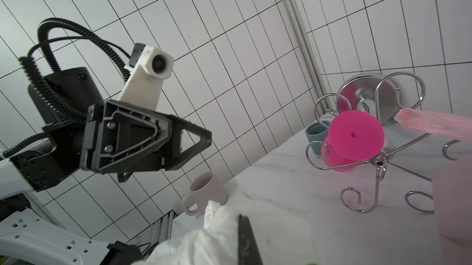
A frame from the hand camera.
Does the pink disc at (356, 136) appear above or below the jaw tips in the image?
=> above
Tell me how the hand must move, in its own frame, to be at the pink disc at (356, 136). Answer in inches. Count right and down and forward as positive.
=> +7.4, +2.7, +7.8
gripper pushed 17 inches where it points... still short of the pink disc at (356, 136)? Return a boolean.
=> false
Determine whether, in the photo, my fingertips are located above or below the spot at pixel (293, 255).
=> above
